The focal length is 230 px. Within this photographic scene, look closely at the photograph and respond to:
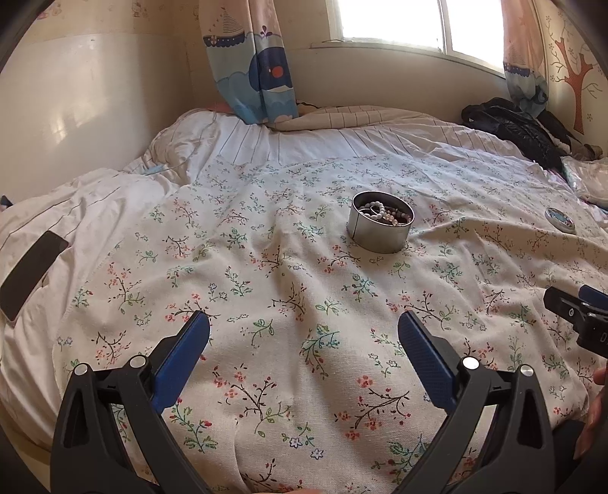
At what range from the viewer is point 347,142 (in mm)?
742

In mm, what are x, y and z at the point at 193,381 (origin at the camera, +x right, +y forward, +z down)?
(-97, 170, 120)

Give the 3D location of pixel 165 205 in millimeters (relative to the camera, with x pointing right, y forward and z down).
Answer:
(-253, 377, -79)

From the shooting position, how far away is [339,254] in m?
0.32

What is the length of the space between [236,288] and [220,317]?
0.188ft

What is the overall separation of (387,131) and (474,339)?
81.7cm

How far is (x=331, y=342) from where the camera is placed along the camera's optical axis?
0.622ft

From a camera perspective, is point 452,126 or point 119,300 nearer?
point 119,300

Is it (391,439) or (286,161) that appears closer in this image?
(391,439)

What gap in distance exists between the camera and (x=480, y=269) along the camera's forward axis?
27.0 cm

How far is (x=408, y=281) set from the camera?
0.901 feet

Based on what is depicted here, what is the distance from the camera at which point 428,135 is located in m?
0.74

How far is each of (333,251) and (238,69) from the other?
910mm

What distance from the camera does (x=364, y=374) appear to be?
0.530 ft

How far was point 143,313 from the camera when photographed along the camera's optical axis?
21.8 centimetres

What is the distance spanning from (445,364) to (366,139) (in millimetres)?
802

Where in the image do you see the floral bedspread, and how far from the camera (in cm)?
[289,289], 28.0 cm

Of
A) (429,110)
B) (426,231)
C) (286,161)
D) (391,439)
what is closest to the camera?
(391,439)
